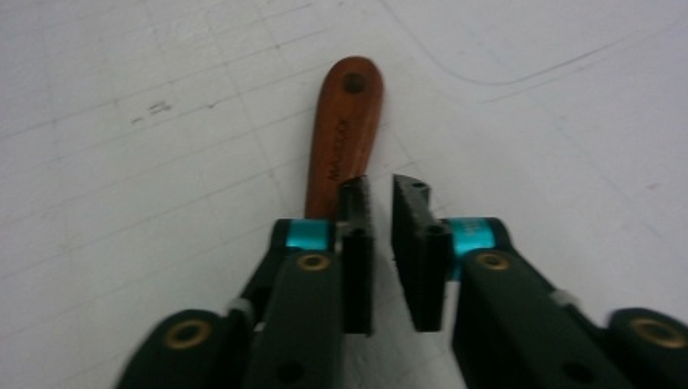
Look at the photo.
Quick one: the spot at pixel (x=361, y=17) or the spoon near (x=341, y=128), which is farther out from the camera? -> The spot at pixel (x=361, y=17).
Find the distance between the spot at pixel (x=515, y=106) and the camera. -> Approx. 13.5 cm.
Give an estimate of the distance between the spoon near (x=341, y=128) and the spot at pixel (x=83, y=78). -> Approx. 11.6 cm.
Can you tell me which is farther away, the spot at pixel (x=463, y=318) or the spot at pixel (x=98, y=51)? -> The spot at pixel (x=98, y=51).
Of the spot at pixel (x=485, y=187) and the spot at pixel (x=318, y=78), which is a longer way from the camera? -> The spot at pixel (x=318, y=78).
Let me check the distance from the spot at pixel (x=515, y=106) to the spot at pixel (x=463, y=318). -> Approx. 9.9 cm.
Kindly provide the distance between the spot at pixel (x=361, y=17) and the spot at pixel (x=98, y=51). -> Approx. 11.7 cm.
Guess how far the spot at pixel (x=83, y=78) is from the lens. -> Approx. 14.7 cm.
